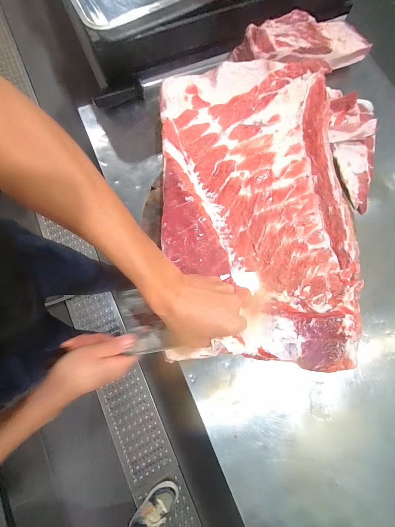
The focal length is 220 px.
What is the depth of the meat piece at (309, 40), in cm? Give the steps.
Endpoints: (244, 32), (371, 47)
Real size ~ 31.6 cm
Size in pixels = sqrt((371 - 244)**2 + (47 - 32)**2) = 128 px
Distance = focal length * real size / size in pixels = 220 * 31.6 / 128 = 54.3 cm
